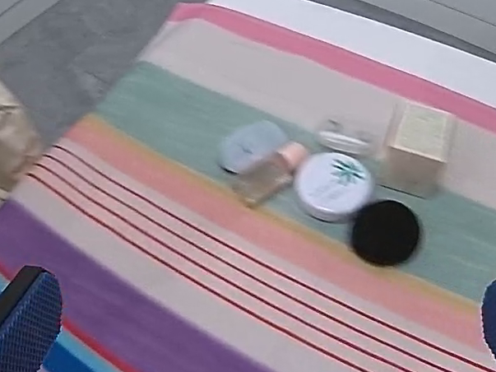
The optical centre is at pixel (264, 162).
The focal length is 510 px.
Prompt: Output the position of the black round puff relative to the camera: x, y, z in inches, axes x right, y down, z forward.
Response: (3.3, 3.0, 14.1)

